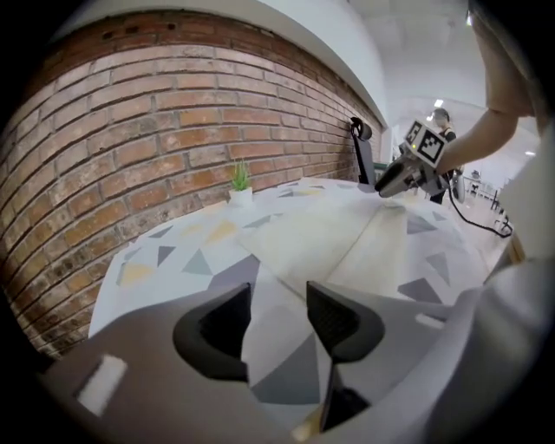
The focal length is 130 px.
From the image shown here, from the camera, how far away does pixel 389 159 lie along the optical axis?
1970 mm

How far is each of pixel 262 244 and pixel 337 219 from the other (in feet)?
0.519

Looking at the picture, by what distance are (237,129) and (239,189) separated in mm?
201

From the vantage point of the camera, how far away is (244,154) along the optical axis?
0.400 m

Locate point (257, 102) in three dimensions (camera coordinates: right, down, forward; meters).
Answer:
(-0.076, -0.413, 0.358)

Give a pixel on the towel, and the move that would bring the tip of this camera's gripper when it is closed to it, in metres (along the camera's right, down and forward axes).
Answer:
(321, 238), offset (0.059, -0.025, 0.093)

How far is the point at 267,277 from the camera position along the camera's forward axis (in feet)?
0.481

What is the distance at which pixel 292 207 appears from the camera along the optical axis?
0.328 metres

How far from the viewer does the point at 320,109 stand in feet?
1.879

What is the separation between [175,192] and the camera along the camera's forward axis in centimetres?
29.3

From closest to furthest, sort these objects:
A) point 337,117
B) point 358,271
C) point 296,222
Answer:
point 358,271, point 296,222, point 337,117

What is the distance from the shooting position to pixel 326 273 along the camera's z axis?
14.3cm

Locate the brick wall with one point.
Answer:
(130,130)

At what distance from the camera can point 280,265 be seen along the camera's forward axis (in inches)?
6.38

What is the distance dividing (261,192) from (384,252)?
0.423 meters

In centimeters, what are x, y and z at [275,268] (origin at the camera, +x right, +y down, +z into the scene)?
(-0.5, 6.0, 15.9)

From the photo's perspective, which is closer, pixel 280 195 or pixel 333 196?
pixel 333 196

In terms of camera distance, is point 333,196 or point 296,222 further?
point 333,196

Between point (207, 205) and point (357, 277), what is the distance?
40.6cm
